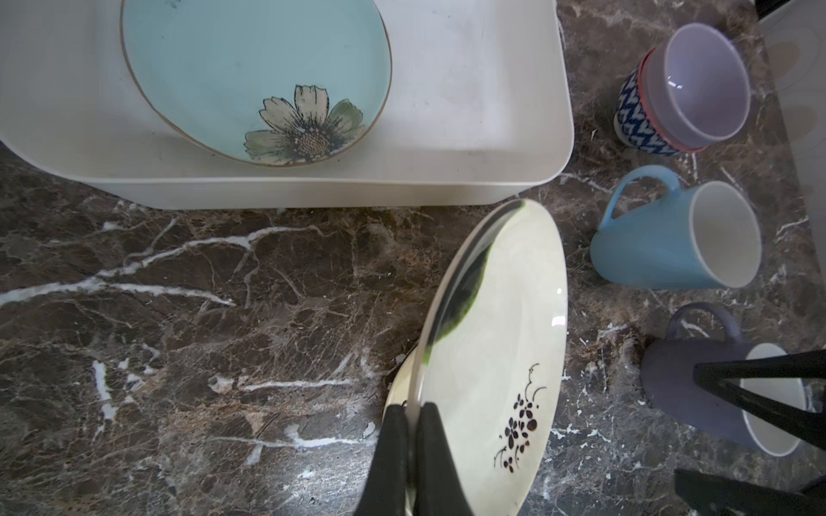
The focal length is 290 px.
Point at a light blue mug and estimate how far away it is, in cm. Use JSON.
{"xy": [686, 241], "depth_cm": 22.7}
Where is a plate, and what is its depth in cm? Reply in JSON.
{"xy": [265, 78], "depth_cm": 24.9}
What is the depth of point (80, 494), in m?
0.19
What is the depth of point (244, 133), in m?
0.23
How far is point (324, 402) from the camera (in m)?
0.24
